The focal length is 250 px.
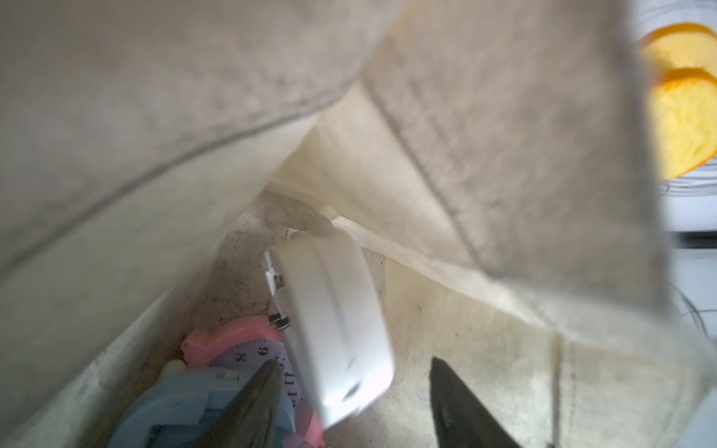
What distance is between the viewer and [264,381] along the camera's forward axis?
0.079 m

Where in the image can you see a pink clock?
[232,341]

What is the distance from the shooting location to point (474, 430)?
0.061 meters

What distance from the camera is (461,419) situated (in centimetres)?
6.7

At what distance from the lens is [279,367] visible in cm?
9.2

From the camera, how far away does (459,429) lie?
69 millimetres
